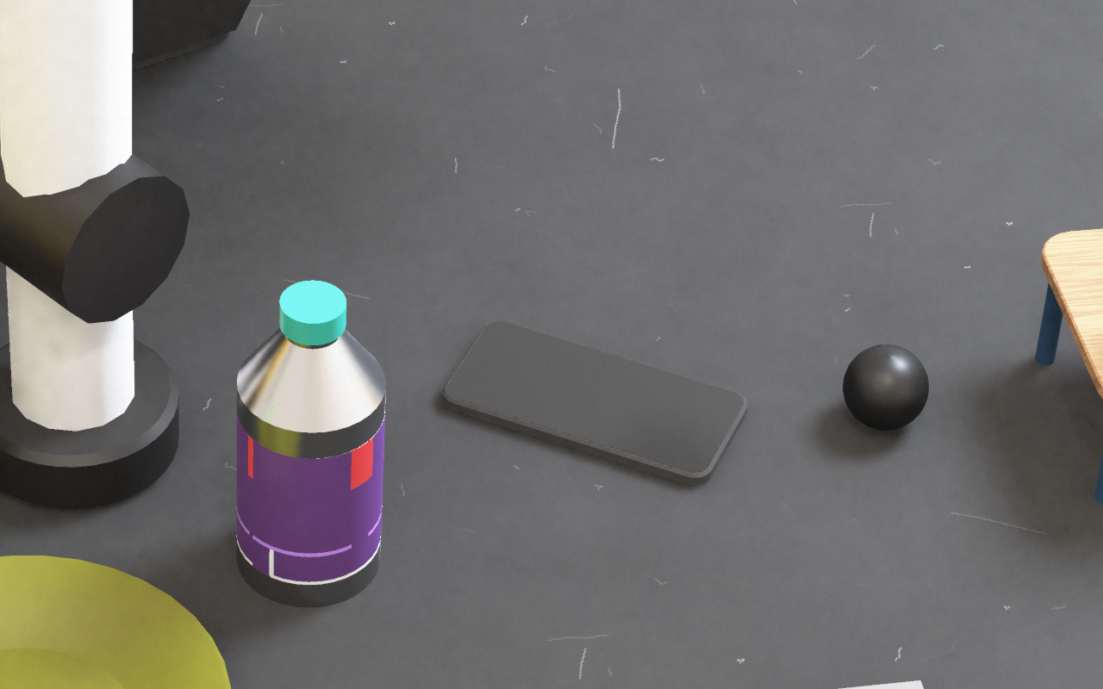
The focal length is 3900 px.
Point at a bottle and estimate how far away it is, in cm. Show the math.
Location: (309, 456)
Opposite edges: (236, 442), (383, 446)
Apparent span = sqrt((383 - 236)^2 + (446 - 442)^2) = 147 px
True span ≈ 6.8 cm
Depth = focal length * true span / apparent span = 3900 * 6.8 / 147 = 180.4 cm
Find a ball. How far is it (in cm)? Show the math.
Location: (886, 387)
Opposite edges: (855, 357), (915, 417)
Apparent span = sqrt((915 - 855)^2 + (417 - 357)^2) = 85 px
True span ≈ 4.2 cm
Depth = focal length * true span / apparent span = 3900 * 4.2 / 85 = 192.7 cm
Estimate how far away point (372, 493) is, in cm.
181.0
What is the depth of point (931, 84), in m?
2.171
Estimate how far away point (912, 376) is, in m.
1.926
